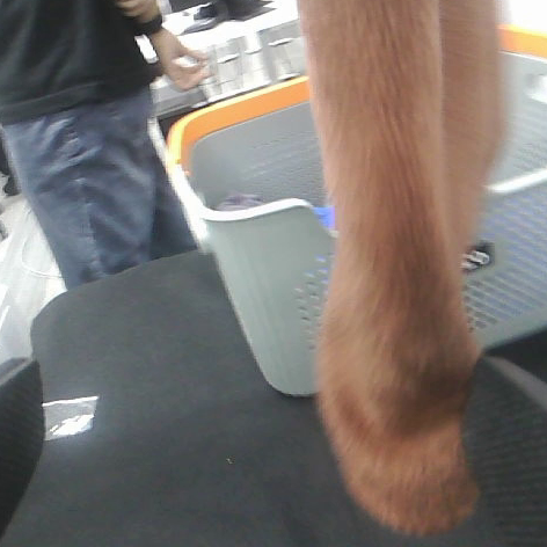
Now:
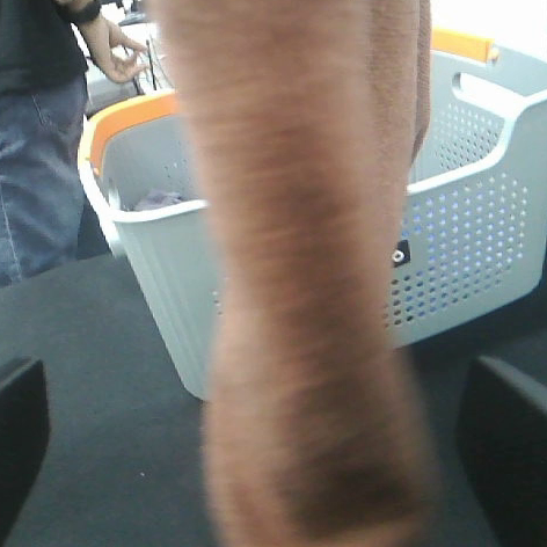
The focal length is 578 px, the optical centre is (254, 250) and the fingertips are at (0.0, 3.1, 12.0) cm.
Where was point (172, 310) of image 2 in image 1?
[258, 304]
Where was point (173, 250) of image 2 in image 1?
[260, 248]
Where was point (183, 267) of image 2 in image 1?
[269, 263]
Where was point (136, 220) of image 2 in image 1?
[226, 219]
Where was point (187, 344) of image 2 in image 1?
[270, 338]
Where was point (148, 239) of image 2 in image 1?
[237, 236]
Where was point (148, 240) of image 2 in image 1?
[237, 237]
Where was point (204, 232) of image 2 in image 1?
[289, 230]
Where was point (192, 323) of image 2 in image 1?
[277, 318]
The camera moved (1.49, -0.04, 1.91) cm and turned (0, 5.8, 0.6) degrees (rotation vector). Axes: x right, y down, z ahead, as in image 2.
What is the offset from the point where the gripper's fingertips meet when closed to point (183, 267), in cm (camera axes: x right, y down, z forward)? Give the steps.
Match in image 1: (269, 263)
Lens distortion: small
Corrected for the turn = (269, 263) rotated by (0, -5.8, -0.6) degrees = (211, 263)
Shift in x = 211 - 183 = 28 px
Pixels from centre = 211 - 254 = -43 px
Depth = (focal length * move right - pixels from centre * move ahead) / shift = (578 * 1.49 - (-43) * 1.91) / 28 = (861.22 - (-82.13)) / 28 = 943.35 / 28 = 33.7 cm
Right of the camera = (x - centre x) * depth / focal length = (183 - 254) * 33.7 / 578 = -4.1 cm
Down from the camera = (y - centre y) * depth / focal length = (267 - 250) * 33.7 / 578 = 1.0 cm
From the fingertips = (right, down, depth) - fingertips = (-4.1, 1.0, 33.7) - (0.0, 3.1, 12.0) = (-4.1, -2.1, 21.7) cm
Between the fingers? no
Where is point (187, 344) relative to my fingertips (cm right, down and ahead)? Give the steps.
Match in image 1: (270, 338)
Lens distortion: small
Corrected for the turn = (270, 338) rotated by (0, -5.8, -0.6) degrees = (212, 338)
Shift in x = 212 - 187 = 25 px
Pixels from centre = 212 - 254 = -42 px
Depth = (focal length * move right - pixels from centre * move ahead) / shift = (578 * 1.49 - (-42) * 1.91) / 25 = (861.22 - (-80.22)) / 25 = 941.44 / 25 = 37.7 cm
Right of the camera = (x - centre x) * depth / focal length = (187 - 254) * 37.7 / 578 = -4.4 cm
Down from the camera = (y - centre y) * depth / focal length = (344 - 250) * 37.7 / 578 = 6.1 cm
From the fingertips = (right, down, depth) - fingertips = (-4.4, 6.1, 37.7) - (0.0, 3.1, 12.0) = (-4.4, 3.0, 25.7) cm
Between the fingers? no
